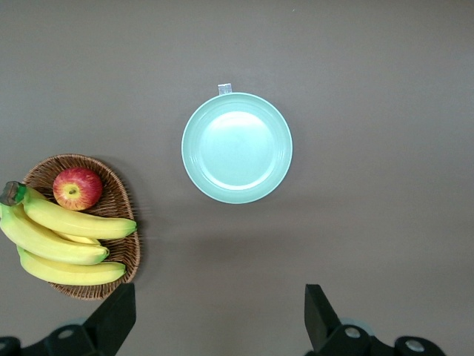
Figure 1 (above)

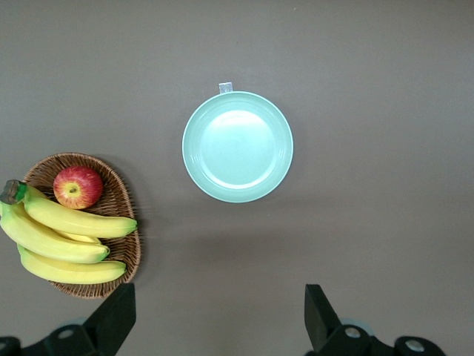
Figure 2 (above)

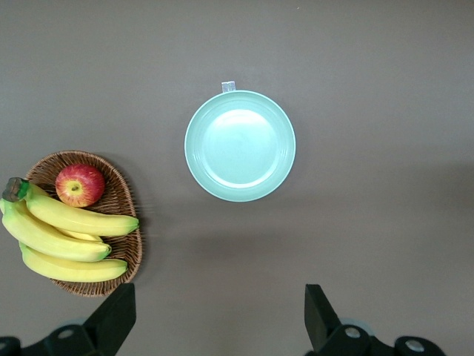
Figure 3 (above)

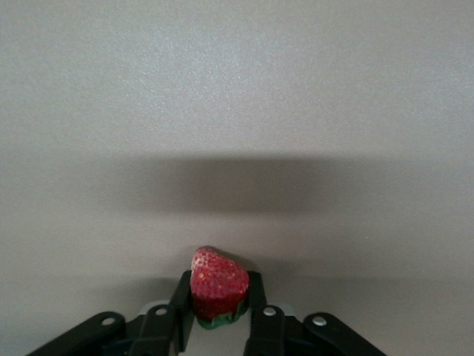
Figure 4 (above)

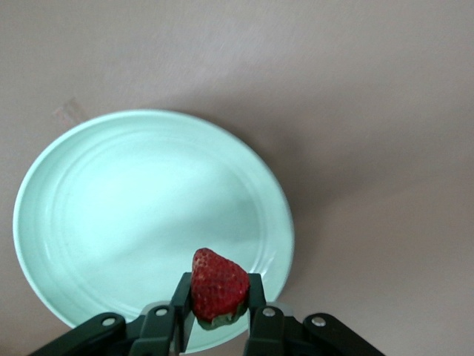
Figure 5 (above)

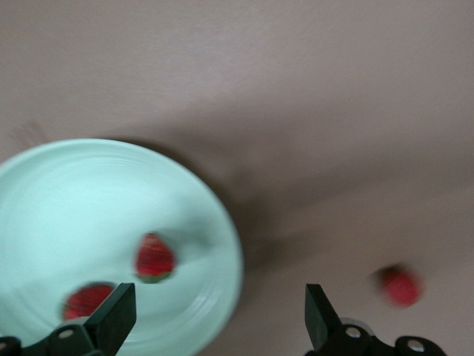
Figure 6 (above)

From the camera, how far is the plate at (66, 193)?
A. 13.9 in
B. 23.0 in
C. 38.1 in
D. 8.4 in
D
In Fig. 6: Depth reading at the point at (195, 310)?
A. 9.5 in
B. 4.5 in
A
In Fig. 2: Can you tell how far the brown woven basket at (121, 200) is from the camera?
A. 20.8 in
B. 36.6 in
A
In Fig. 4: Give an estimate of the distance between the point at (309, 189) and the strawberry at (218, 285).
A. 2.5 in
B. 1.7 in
A
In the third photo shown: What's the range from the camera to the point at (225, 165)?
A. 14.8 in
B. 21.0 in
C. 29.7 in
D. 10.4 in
B
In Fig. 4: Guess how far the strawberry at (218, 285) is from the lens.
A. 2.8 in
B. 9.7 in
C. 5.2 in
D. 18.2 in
C
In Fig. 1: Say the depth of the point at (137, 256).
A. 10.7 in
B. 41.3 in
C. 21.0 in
C
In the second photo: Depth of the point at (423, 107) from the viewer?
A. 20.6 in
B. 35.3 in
A
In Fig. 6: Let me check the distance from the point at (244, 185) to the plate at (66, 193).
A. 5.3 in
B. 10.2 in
A
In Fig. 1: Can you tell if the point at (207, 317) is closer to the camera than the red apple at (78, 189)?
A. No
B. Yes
A
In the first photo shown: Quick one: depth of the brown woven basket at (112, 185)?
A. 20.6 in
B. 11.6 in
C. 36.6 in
A
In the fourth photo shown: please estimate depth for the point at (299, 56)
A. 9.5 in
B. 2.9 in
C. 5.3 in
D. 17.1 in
C
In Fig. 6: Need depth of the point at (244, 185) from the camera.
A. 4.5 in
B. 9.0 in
B
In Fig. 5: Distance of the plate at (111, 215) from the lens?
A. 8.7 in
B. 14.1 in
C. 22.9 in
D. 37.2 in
A
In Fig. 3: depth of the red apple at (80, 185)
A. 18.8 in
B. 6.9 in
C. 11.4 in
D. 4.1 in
A
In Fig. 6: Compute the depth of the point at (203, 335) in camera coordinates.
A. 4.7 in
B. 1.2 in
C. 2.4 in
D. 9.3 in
D
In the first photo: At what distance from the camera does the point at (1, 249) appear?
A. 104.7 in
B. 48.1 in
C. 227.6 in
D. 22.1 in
D
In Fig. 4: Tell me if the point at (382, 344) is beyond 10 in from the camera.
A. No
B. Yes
A
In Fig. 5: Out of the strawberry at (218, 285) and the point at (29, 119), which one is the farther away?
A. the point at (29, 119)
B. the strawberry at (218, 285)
A
